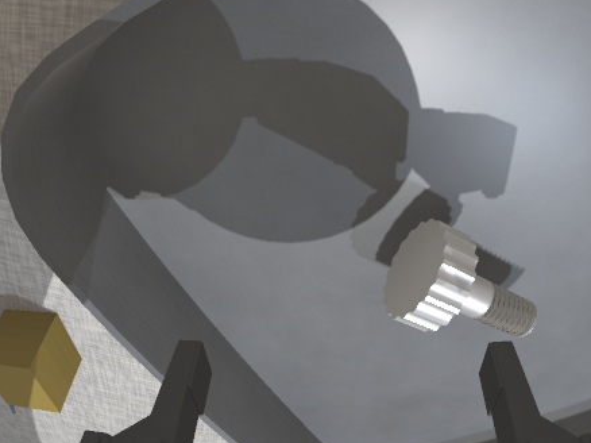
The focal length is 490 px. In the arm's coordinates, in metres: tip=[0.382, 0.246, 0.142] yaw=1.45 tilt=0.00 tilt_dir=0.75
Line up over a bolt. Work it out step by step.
Bolt: pixel (444, 282)
Where the gripper would land: (345, 226)
Offset right in the image ≈ 0.032 m
Offset up in the image ≈ 0.004 m
Image right, in the arm's axes = (cos(yaw), sin(yaw)) = (cos(1.45), sin(1.45)) = (0.121, 0.993)
Image up, in the arm's axes = (-sin(yaw), cos(yaw)) = (-0.993, 0.121)
Move = offset right * image right + offset up * image up = 0.032 * (0.121, 0.993) + 0.004 * (-0.993, 0.121) = (0.000, 0.032) m
New position = tip + move = (0.382, 0.246) + (0.000, 0.032) = (0.382, 0.278) m
Length of the move = sqrt(0.000^2 + 0.032^2) = 0.032 m
Already lined up (within 0.02 m)? 0.032 >= 0.02, so no
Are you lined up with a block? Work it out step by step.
Block: pixel (30, 359)
Where the gripper would land: (345, 226)
Offset right in the image ≈ -0.149 m
Offset up in the image ≈ -0.056 m
Image right, in the arm's axes = (cos(yaw), sin(yaw)) = (cos(1.45), sin(1.45)) = (0.121, 0.993)
Image up, in the arm's axes = (-sin(yaw), cos(yaw)) = (-0.993, 0.121)
Move = offset right * image right + offset up * image up = -0.149 * (0.121, 0.993) + (-0.056) * (-0.993, 0.121) = (0.038, -0.155) m
New position = tip + move = (0.382, 0.246) + (0.038, -0.155) = (0.420, 0.091) m
Length of the move = sqrt(0.038^2 + (-0.155)^2) = 0.160 m
Lined up (within 0.02 m)? 0.160 >= 0.02, so no
